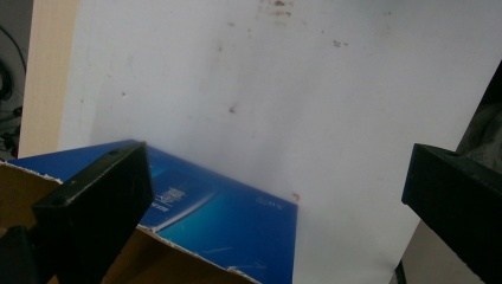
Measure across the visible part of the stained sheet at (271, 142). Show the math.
True span ≈ 52.3 cm
Edges: (59, 142), (457, 142)
Span in the image = 457 − 59 = 398 px
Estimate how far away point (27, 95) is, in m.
0.401
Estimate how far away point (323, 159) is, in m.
0.310
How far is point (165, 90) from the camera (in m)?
0.336
